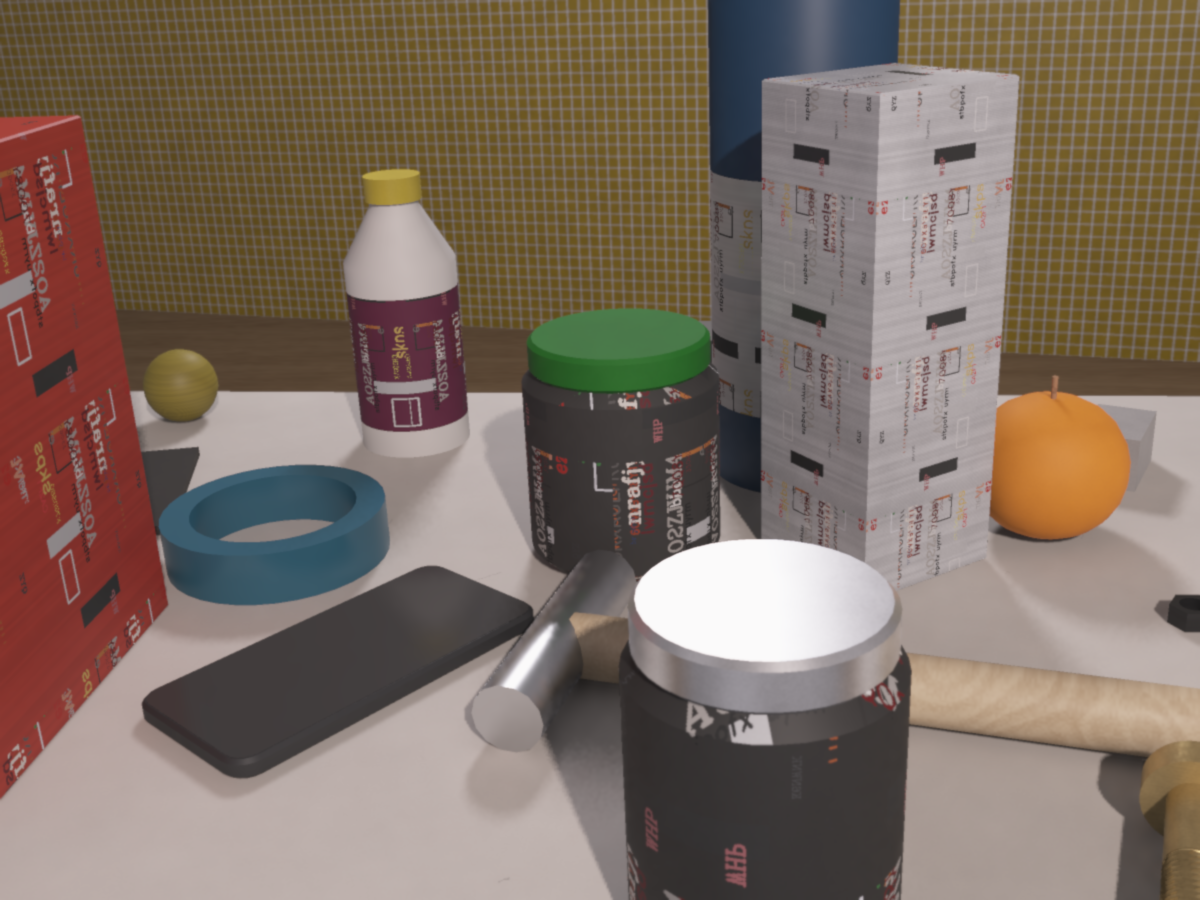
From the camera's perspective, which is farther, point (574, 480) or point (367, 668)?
point (574, 480)

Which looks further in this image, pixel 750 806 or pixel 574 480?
pixel 574 480

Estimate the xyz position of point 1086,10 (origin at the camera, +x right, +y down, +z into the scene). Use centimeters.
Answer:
(114.5, -103.4, 321.2)

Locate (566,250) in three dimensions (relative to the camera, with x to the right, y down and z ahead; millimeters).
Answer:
(-94, -559, 3823)

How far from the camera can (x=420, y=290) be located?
0.715m

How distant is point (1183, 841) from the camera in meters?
0.386

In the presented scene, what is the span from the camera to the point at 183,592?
605mm

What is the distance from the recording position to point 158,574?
0.584m

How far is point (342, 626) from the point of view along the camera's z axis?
21.79 inches

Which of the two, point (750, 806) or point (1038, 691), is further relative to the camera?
point (1038, 691)

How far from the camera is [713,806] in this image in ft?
1.105

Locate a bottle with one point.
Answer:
(405,324)

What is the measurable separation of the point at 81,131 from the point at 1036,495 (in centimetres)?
41.6

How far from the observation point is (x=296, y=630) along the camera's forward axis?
0.552m

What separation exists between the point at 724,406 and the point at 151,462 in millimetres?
313

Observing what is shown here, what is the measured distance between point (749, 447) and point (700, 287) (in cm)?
310.8

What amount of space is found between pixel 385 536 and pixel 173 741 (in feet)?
0.529

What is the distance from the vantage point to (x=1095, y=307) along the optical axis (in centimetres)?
345.3

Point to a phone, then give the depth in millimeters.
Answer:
[333,669], 522 millimeters
